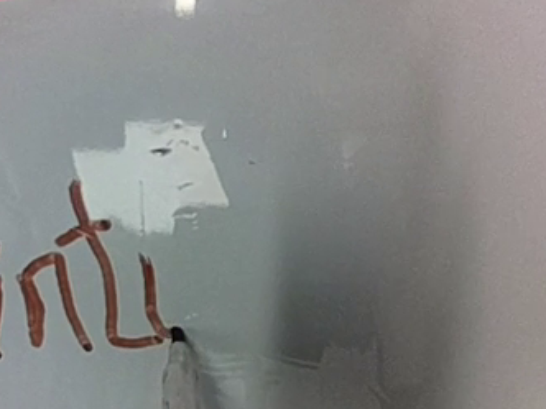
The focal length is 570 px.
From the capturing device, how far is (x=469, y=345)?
0.142 metres

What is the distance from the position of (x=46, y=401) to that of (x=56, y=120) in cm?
8.0

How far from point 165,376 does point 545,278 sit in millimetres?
104

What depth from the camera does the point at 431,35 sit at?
12.5 centimetres

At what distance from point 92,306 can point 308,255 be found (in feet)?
0.186

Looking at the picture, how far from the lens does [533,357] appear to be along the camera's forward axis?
143 millimetres

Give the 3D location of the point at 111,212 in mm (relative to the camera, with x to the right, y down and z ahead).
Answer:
(-39, 2, 134)

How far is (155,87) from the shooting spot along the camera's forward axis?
12.8 centimetres

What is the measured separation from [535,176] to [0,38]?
0.135m

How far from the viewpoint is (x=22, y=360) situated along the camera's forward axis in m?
0.142

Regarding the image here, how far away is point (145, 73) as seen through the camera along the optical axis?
127 millimetres

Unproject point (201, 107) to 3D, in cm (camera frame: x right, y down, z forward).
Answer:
(-1.6, -2.2, 12.9)

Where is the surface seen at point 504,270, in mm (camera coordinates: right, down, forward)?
(60, 15, 138)

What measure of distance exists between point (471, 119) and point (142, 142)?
0.256 ft

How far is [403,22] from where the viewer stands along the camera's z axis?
4.90 inches

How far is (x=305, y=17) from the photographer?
4.89 inches

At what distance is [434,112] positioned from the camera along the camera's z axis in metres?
0.130

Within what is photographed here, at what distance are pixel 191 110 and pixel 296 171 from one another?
1.10 inches
